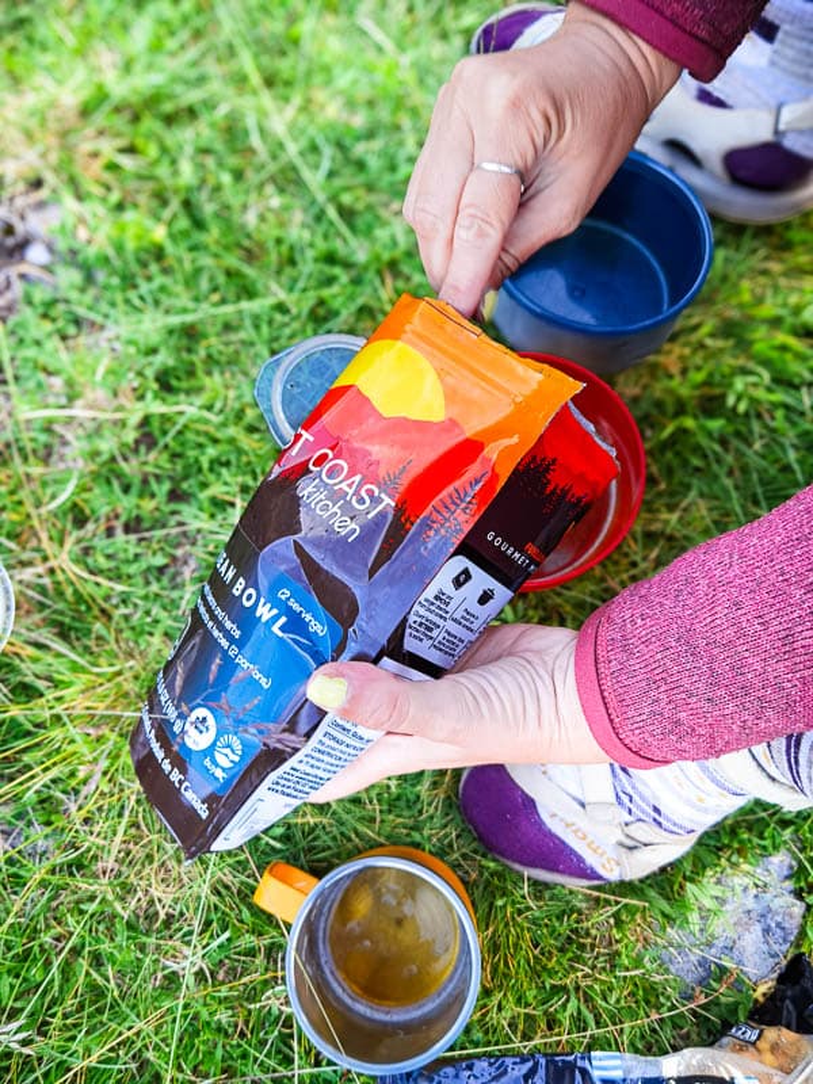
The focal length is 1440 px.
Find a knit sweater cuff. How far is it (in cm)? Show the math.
Location: (598, 698)
Edges: (581, 626), (626, 767)
Size in pixels = √((626 - 581)² + (767 - 626)²) = 148 px
Real size ≈ 6.4 cm
Depth = focal length · real size / size in pixels = 1440 · 6.4 / 148 = 62.3 cm
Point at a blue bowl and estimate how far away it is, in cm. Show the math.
Location: (611, 273)
Edges: (514, 348), (695, 197)
Size in pixels = √((695 - 514)² + (348 - 197)²) = 236 px
Real size ≈ 12.6 cm
Depth = focal length · real size / size in pixels = 1440 · 12.6 / 236 = 76.9 cm
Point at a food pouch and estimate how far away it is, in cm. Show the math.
Location: (334, 568)
Edges: (171, 828), (480, 332)
Size in pixels = √((480 - 171)² + (828 - 332)²) = 584 px
Real size ≈ 24.0 cm
Depth = focal length · real size / size in pixels = 1440 · 24.0 / 584 = 59.2 cm
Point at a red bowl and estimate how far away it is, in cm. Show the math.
Location: (617, 492)
Edges: (584, 571), (606, 384)
Size in pixels = √((606 - 584)² + (571 - 384)²) = 188 px
Real size ≈ 9.4 cm
Depth = focal length · real size / size in pixels = 1440 · 9.4 / 188 = 72.0 cm
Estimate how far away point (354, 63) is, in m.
0.88
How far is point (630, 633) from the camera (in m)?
0.61
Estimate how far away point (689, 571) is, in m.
0.61
